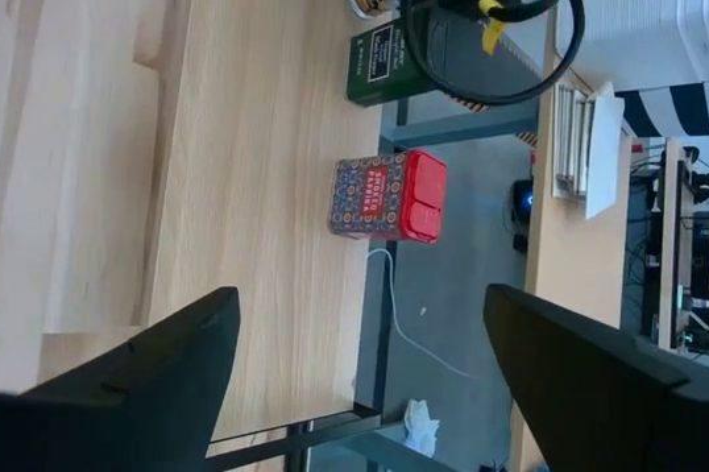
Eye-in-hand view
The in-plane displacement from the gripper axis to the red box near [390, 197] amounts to 4 cm right and 3 cm down.
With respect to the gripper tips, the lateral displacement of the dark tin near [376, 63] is 3 cm right.
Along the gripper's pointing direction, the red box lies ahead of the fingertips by 21 cm.
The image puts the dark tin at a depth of 35 cm.
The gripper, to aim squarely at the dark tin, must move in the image up.
